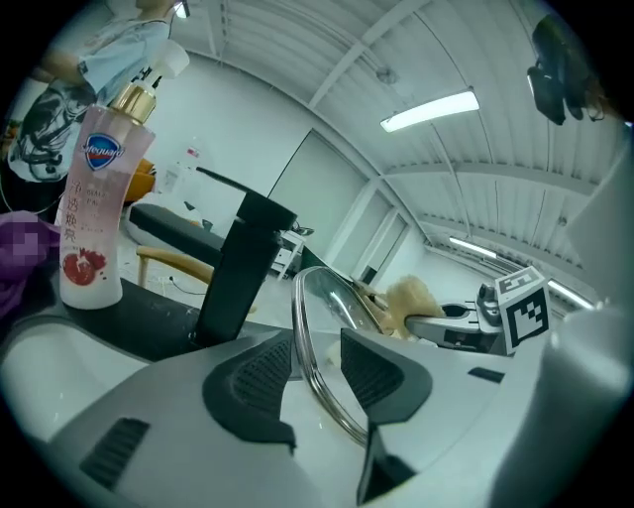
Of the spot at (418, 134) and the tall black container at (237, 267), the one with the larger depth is the spot at (418, 134).
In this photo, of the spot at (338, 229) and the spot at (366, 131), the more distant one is the spot at (338, 229).
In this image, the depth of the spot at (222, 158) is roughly 1.79 m.
